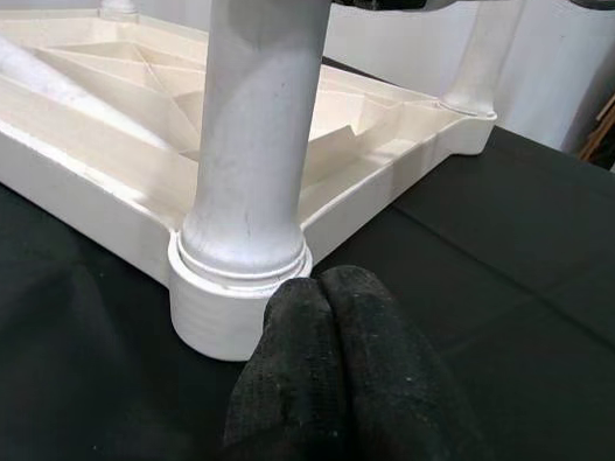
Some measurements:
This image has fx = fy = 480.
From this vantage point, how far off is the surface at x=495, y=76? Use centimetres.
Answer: about 41.2 centimetres
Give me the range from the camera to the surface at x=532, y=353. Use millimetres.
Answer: about 218 millimetres
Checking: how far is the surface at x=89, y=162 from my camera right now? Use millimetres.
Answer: about 238 millimetres
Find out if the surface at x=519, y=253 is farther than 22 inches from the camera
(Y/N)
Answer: N
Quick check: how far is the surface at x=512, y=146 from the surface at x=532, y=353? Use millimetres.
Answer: about 329 millimetres
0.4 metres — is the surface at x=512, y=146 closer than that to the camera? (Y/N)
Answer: N
